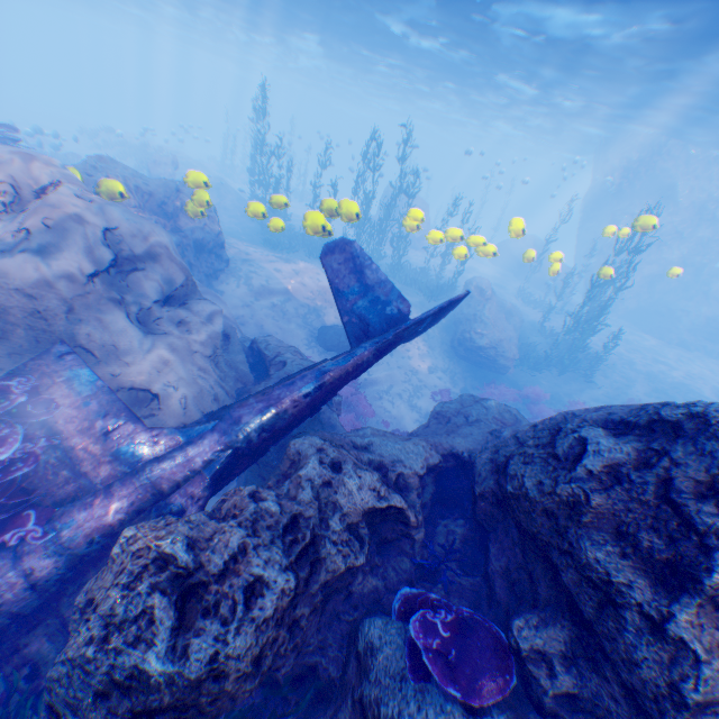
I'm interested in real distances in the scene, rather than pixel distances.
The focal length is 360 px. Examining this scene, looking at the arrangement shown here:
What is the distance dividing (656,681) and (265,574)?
3.41 meters

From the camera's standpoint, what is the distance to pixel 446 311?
8016mm

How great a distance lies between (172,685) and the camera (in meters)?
2.90

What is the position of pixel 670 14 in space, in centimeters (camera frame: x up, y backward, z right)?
(1153, -1200, 1037)

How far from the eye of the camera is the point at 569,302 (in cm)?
3028

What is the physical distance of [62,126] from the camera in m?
41.0

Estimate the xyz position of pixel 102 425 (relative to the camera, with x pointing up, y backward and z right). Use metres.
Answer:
(-0.93, -5.11, -3.65)

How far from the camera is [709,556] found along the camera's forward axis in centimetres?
291

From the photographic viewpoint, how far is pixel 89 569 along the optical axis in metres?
4.70

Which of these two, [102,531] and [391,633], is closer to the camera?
[391,633]

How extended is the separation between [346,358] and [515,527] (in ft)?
11.4

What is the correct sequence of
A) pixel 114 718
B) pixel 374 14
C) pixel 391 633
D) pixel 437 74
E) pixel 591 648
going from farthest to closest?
pixel 437 74 > pixel 374 14 > pixel 391 633 > pixel 591 648 > pixel 114 718

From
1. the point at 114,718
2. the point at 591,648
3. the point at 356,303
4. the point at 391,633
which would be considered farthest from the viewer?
the point at 356,303

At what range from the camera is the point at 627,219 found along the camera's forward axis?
27.6 m

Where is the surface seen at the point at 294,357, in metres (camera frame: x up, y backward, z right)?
(0.04, -8.36, -1.50)

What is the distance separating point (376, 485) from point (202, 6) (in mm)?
39459

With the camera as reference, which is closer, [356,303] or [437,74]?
[356,303]

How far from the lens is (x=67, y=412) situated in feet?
16.8

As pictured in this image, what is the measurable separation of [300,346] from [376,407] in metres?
3.82

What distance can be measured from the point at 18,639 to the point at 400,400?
39.0ft

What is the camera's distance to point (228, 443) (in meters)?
5.32

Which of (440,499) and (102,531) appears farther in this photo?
(440,499)

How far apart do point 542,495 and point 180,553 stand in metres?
3.64
